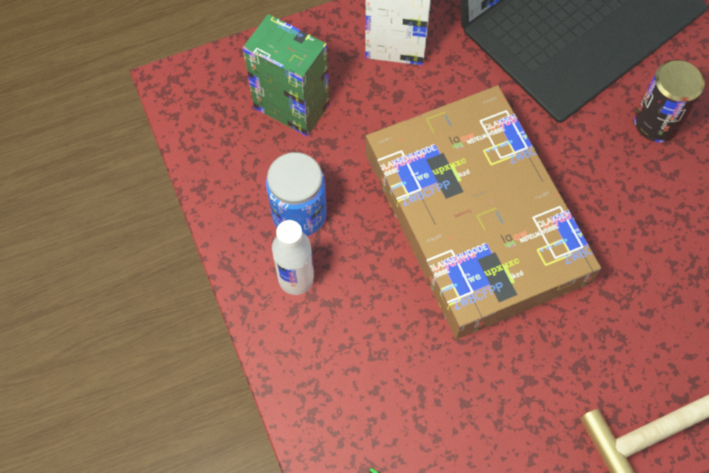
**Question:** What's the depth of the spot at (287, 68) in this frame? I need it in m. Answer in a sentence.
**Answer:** I'd estimate 1.34 m.

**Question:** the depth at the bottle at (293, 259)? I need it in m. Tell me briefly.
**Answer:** Roughly 1.28 m from the viewpoint.

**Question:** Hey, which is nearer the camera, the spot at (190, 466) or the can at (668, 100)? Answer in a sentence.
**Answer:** The can at (668, 100) is closer to the camera.

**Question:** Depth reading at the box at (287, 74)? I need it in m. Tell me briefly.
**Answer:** Looks like 1.35 m.

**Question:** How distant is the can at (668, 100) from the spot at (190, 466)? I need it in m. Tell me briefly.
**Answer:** Approximately 1.33 m.

